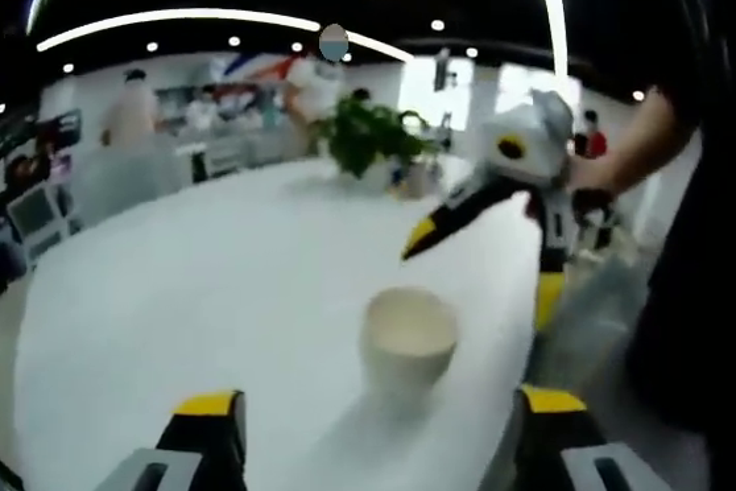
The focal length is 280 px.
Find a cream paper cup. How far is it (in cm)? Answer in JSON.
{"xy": [409, 334], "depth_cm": 19.6}
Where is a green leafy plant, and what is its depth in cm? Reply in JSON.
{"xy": [364, 133], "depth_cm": 69.6}
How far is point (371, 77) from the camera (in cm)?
520.1
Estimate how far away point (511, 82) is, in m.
3.756
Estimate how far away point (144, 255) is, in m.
0.457
